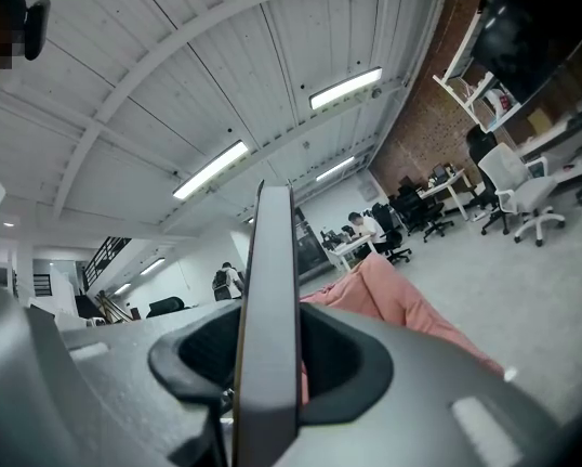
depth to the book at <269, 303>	0.088 metres
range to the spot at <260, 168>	3.182 metres
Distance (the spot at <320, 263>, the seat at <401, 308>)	4.549 metres
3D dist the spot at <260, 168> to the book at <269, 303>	3.449 metres
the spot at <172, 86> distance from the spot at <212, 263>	3.821 metres
